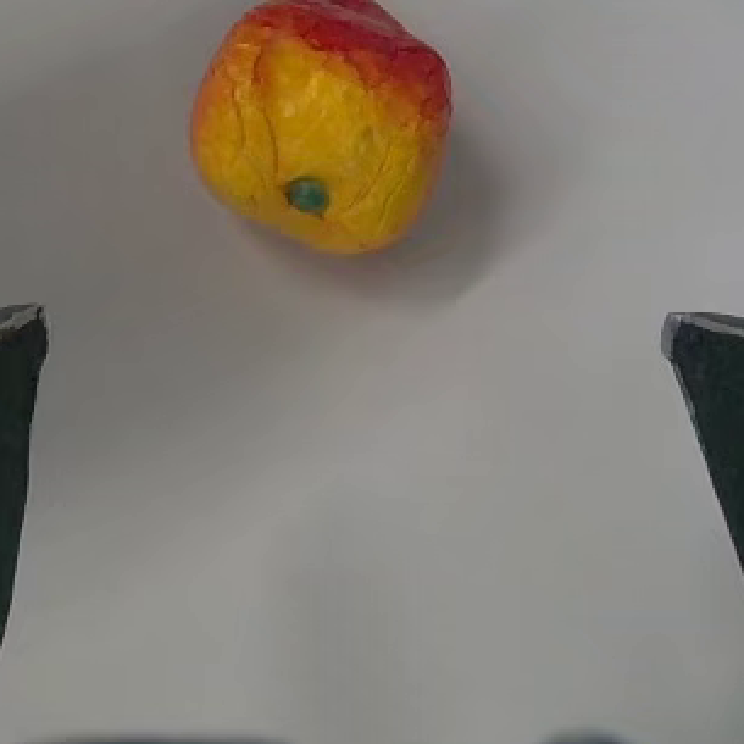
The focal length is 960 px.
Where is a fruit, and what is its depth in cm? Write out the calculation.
Pixel: (325, 106)
Edge pixels: (213, 63), (437, 167)
Span in the image = √((437 − 213)² + (167 − 63)²) = 247 px
Real span ≈ 4.7 cm
Depth = focal length × real span ÷ span in the image = 960 × 4.7 ÷ 247 = 18.3 cm
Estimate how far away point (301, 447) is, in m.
0.19
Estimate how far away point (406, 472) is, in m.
0.19
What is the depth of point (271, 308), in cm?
20.1
